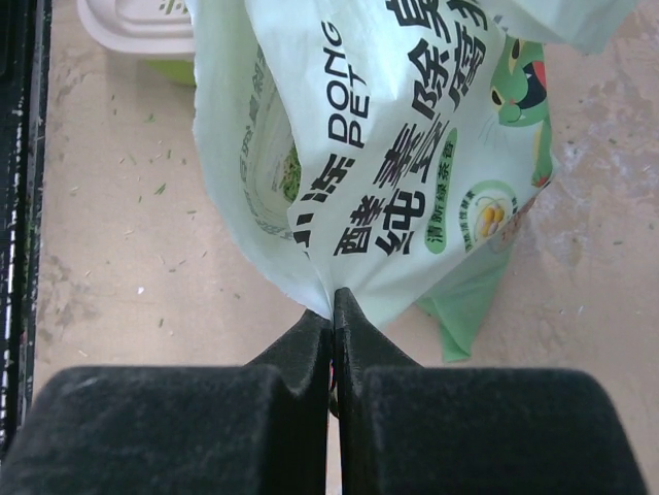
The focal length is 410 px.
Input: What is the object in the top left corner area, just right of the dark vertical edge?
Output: a pale plastic container with a rim
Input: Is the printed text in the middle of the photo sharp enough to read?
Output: Yes, the large dark printing is clear enough to read.
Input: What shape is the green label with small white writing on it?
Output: It is a long, narrow shape with rounded ends.
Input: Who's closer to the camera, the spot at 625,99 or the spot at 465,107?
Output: the spot at 465,107
